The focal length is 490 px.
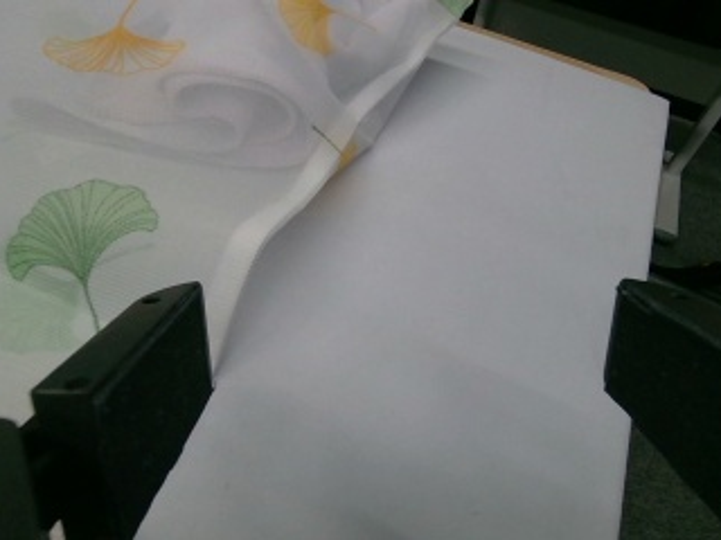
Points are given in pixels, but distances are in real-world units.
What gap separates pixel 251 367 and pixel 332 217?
0.082m

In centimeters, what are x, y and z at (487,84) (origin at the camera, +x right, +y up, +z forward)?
(8.8, 12.8, 33.5)

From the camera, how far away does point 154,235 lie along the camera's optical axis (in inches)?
6.37

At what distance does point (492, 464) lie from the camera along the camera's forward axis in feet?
0.500

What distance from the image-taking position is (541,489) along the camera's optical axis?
0.150 metres

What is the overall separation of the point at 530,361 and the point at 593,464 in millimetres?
40

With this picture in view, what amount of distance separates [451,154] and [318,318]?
136 millimetres

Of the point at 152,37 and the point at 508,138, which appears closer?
the point at 152,37

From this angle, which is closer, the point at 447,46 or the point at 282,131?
the point at 282,131

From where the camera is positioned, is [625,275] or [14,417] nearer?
[14,417]

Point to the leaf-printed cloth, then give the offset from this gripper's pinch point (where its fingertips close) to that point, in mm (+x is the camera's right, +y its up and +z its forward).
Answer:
(59, 136), offset (-138, 63, 96)

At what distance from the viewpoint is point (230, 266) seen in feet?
0.514

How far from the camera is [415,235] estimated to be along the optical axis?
0.219m

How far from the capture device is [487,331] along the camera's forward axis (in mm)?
188

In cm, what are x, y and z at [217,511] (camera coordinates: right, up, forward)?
(-3.8, -6.5, 13.2)

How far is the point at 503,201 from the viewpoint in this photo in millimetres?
245

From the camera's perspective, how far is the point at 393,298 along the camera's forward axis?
7.56 inches

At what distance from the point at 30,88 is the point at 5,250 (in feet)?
0.276
